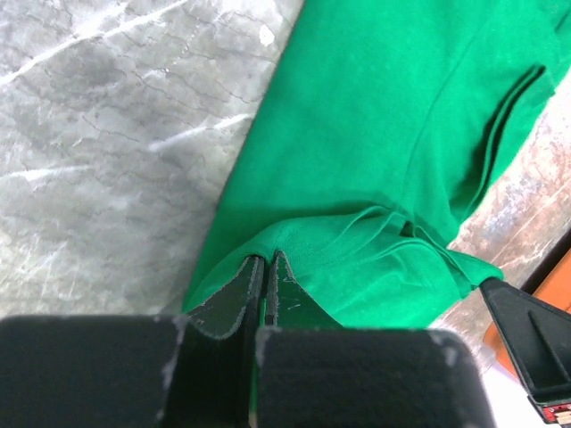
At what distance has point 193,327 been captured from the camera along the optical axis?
40mm

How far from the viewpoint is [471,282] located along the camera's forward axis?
263 mm

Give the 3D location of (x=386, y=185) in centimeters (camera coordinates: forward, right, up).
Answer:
(21.4, 6.3, 1.9)

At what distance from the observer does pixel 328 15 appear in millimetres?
152

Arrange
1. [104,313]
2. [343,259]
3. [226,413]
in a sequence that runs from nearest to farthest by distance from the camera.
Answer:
[226,413]
[104,313]
[343,259]

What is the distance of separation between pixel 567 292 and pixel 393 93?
0.473 m

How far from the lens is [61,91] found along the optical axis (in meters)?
0.116

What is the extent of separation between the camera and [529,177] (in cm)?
35.0

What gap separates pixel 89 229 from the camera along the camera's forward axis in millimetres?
143

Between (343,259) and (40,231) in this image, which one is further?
(343,259)

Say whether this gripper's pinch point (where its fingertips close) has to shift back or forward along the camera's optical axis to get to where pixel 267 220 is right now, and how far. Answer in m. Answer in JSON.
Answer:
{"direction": "forward", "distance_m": 0.034}

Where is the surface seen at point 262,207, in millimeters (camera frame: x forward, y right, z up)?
(179, -11, 5)

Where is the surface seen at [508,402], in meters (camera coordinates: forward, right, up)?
(0.674, 0.439, -0.364)

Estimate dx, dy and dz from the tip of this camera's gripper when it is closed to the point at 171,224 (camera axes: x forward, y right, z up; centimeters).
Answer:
(1.2, -4.6, 1.4)

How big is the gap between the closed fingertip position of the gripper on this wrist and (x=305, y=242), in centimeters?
4.4

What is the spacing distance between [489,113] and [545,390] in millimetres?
190

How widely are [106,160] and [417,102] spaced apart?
0.163m

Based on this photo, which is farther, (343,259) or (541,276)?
(541,276)

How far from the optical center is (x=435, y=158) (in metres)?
0.225

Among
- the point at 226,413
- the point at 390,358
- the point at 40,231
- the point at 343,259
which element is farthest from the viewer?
the point at 343,259

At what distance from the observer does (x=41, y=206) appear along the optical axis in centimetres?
12.9

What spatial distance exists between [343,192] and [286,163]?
0.144 ft

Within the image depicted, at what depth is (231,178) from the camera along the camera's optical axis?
6.56 inches

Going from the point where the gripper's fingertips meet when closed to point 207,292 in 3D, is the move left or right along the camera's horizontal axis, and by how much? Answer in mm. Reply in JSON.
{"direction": "left", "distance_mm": 32}

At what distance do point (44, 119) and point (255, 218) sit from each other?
97 millimetres

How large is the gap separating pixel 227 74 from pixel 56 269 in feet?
0.353
